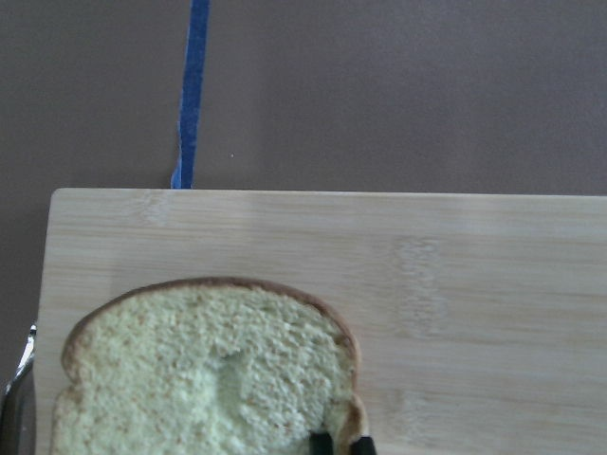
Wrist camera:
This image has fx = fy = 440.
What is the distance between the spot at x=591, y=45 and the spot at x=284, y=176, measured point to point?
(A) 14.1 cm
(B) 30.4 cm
(A)
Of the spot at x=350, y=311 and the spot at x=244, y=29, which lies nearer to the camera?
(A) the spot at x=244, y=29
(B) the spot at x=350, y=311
(B)
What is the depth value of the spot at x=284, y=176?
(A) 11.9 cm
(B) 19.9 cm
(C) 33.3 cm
(B)
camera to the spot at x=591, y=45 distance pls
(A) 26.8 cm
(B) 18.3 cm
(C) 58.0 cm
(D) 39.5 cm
(B)
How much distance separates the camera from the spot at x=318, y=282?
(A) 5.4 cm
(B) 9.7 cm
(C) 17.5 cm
(C)
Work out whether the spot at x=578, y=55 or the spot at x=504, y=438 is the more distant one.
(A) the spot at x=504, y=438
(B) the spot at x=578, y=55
(B)
